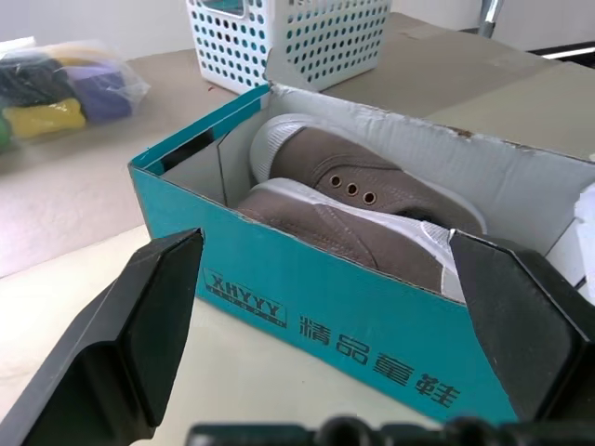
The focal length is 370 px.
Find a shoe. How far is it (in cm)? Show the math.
Pixel: (304, 149)
Endpoints: (253, 140), (453, 192)
Apparent size = √((453 − 253)² + (192 − 140)²) = 207 px
Actual size ≈ 13.6 cm
Depth = focal length × actual size ÷ apparent size = 370 × 13.6 ÷ 207 = 24.3 cm
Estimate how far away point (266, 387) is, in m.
0.188
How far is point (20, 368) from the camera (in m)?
0.187
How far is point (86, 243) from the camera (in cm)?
26.0
